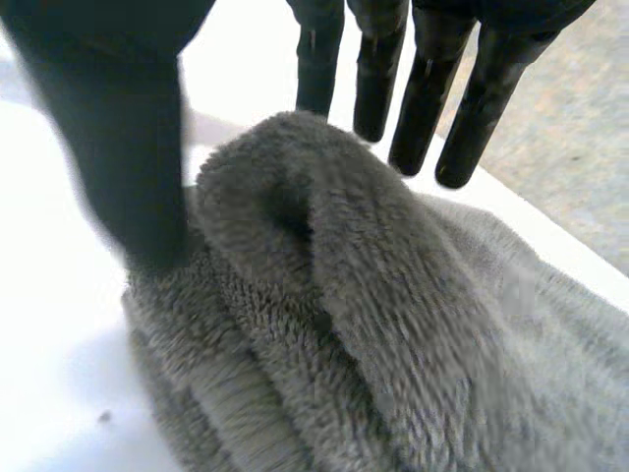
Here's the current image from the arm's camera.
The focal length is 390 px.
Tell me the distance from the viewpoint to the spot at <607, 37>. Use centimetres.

59.3

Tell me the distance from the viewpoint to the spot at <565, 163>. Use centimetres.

62.9

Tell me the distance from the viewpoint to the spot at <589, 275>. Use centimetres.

50.3

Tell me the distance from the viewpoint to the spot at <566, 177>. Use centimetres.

62.7

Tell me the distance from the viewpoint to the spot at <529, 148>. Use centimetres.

67.8

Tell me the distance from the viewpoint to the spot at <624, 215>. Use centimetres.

56.3

